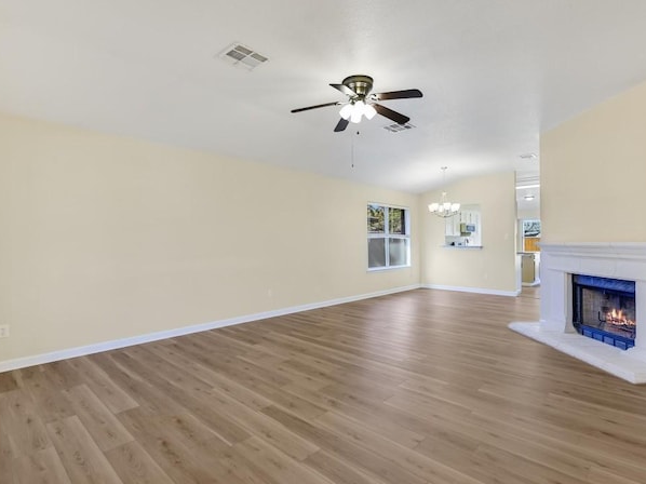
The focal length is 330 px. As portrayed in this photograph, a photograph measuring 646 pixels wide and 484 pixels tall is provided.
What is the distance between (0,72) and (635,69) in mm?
5640

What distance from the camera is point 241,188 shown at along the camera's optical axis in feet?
17.1

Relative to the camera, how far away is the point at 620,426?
2189mm

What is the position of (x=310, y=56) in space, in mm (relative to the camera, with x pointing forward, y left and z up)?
(2850, 107, 1589)

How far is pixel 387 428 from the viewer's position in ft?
7.23

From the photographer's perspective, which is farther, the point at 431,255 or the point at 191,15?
the point at 431,255

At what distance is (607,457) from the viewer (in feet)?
6.14

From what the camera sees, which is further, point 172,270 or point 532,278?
point 532,278

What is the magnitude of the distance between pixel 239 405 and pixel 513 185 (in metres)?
7.19

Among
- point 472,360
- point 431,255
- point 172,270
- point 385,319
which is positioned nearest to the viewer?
point 472,360

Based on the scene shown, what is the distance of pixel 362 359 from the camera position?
353 cm

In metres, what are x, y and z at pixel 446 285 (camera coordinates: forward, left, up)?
(8.48, -3.16, -1.12)

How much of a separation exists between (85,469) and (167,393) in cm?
92

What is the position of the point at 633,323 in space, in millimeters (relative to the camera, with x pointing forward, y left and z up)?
(3480, -3254, -856)

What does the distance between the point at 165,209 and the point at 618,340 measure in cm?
556

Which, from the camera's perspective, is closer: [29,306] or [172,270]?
[29,306]

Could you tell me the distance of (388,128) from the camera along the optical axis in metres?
4.68

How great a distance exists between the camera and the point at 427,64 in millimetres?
2985

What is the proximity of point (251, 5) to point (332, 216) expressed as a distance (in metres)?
4.60

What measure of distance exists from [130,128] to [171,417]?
327 centimetres

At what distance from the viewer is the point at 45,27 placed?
2452mm

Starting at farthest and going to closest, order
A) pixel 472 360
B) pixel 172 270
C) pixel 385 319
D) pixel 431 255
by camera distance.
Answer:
pixel 431 255
pixel 385 319
pixel 172 270
pixel 472 360

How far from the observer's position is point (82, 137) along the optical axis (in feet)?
12.5
